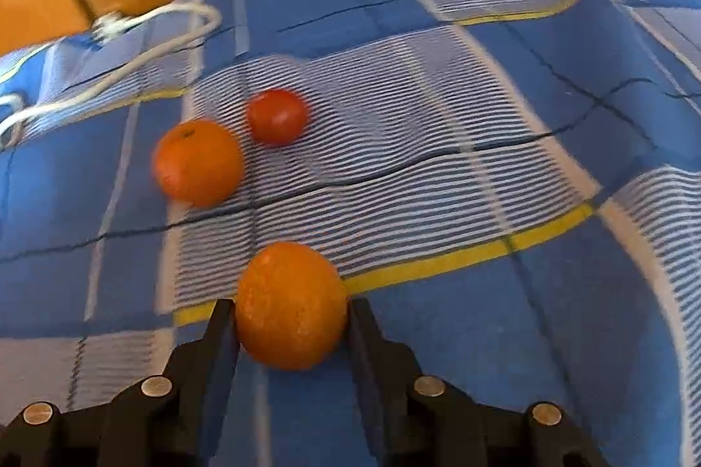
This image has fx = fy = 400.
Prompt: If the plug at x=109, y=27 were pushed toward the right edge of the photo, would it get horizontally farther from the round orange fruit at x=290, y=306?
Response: no

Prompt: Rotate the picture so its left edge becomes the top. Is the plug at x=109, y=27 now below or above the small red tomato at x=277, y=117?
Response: above

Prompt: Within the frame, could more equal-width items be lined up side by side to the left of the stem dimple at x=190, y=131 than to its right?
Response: no

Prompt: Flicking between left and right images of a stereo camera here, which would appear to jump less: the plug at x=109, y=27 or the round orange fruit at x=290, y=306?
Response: the plug

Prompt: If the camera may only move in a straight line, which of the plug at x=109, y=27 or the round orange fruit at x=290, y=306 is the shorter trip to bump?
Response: the round orange fruit

